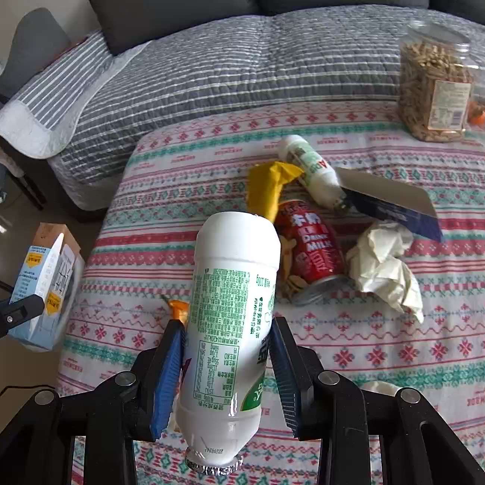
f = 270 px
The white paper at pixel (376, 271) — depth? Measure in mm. It's 173 mm away.
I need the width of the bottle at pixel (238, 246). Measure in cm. That'd be about 3.3 cm.
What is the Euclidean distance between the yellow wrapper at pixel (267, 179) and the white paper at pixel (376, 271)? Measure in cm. I get 12.6 cm.
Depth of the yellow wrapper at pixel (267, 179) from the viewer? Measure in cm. Approximately 23.8 cm.
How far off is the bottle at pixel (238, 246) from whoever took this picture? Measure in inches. The camera is 4.0 in from the bottle at pixel (238, 246).
